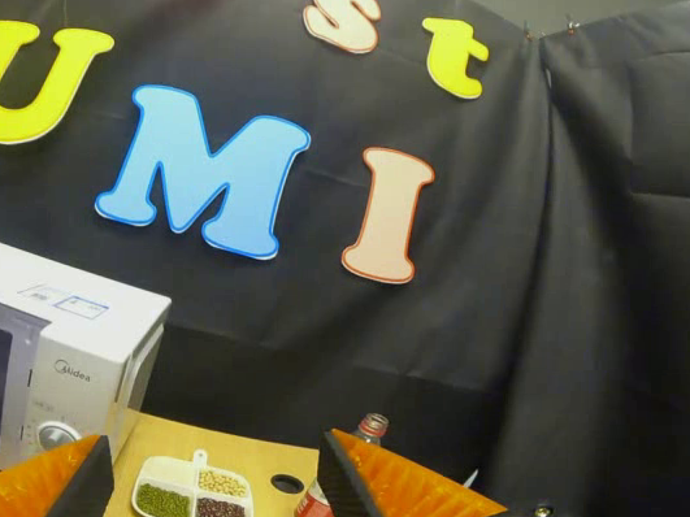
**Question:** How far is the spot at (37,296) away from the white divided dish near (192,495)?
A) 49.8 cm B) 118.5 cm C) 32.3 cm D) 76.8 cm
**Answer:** C

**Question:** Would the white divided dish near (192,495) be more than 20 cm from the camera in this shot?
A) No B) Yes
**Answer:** B

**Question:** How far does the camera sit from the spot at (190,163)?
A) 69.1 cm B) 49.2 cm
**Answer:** A

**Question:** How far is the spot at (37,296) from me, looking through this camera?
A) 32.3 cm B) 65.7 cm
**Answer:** A

